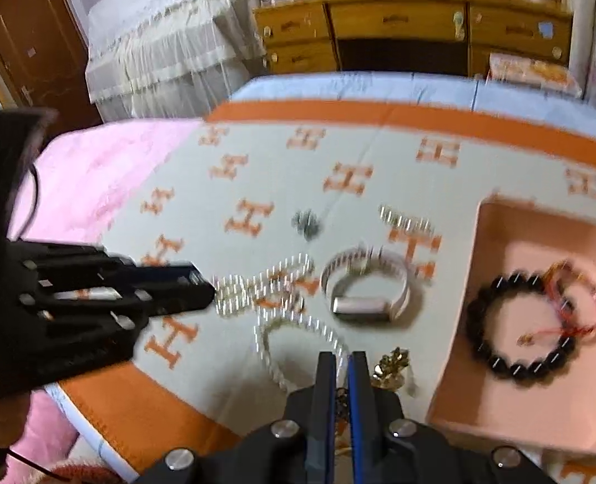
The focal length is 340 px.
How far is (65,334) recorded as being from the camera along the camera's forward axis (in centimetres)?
11.5

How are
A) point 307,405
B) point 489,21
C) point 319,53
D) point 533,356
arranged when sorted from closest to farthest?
1. point 307,405
2. point 533,356
3. point 489,21
4. point 319,53

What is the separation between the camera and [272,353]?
0.249m

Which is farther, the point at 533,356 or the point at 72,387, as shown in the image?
the point at 72,387

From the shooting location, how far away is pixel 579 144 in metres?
0.304

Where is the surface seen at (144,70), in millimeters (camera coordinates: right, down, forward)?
(-867, -951, 1568)

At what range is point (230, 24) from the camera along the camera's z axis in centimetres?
123.8

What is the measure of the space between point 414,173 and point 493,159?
0.094m

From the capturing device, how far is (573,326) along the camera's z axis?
17.1 cm

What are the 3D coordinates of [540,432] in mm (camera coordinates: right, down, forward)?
(152, 120, 149)

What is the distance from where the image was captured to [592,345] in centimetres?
16.8

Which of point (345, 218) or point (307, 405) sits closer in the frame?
point (307, 405)

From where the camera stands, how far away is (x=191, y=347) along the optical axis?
274mm

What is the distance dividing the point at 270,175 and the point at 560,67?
924 mm

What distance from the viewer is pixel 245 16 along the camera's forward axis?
1.258 metres

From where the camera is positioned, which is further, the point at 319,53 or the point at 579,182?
the point at 319,53

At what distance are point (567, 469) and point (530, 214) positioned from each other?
0.192 meters

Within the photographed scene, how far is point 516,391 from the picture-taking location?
173mm

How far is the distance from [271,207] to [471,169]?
218 millimetres

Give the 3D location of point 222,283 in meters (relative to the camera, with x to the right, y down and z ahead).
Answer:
(-0.071, 0.037, 0.311)

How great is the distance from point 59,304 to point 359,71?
1.354 meters

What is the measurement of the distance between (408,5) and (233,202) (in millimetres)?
986

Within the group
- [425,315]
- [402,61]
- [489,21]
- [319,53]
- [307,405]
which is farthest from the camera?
[319,53]
